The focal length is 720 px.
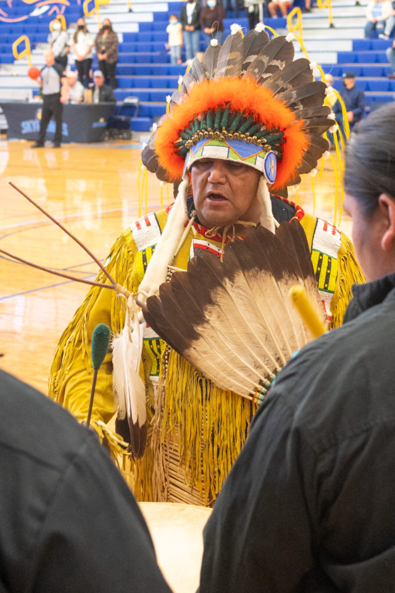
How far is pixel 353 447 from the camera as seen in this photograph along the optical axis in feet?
2.66

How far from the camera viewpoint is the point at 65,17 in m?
18.3

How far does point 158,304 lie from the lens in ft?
5.85

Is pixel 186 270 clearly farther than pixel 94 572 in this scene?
Yes

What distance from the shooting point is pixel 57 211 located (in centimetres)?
715

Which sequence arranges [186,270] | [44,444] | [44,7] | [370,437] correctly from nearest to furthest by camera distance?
[44,444] < [370,437] < [186,270] < [44,7]

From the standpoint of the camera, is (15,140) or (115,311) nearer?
(115,311)

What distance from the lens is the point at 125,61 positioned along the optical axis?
54.3ft

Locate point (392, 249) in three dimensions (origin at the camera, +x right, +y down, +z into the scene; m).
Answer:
(0.24, -0.06, 0.88)

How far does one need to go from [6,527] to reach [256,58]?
1628 millimetres

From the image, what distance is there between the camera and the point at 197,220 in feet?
6.55

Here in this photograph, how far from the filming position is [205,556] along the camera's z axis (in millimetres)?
938

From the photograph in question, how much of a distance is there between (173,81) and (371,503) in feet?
49.6

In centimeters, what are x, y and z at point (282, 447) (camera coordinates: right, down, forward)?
(10, 18, 84)

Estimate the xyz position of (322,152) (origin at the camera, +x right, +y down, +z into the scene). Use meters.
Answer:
(0.36, -0.42, 2.08)

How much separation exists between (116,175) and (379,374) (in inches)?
362

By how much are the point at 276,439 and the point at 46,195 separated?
24.4ft

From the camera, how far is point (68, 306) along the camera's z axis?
4.55m

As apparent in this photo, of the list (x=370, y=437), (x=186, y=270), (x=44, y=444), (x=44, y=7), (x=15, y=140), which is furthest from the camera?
(x=44, y=7)

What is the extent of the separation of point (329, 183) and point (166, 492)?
801 centimetres

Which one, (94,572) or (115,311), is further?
(115,311)

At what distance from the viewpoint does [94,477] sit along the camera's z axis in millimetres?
625

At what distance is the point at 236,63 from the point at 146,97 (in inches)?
536
